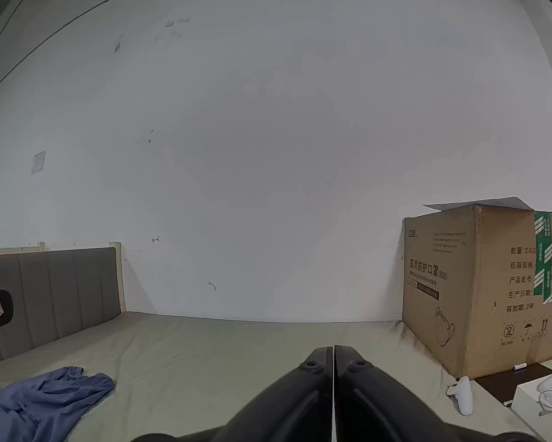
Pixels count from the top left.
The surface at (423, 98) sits 1120 mm from the camera.
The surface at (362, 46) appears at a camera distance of 1194 mm.
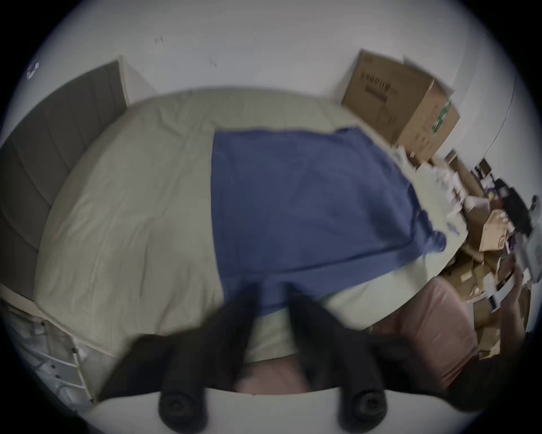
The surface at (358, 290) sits 220 mm from the camera.
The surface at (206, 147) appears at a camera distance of 343 mm.
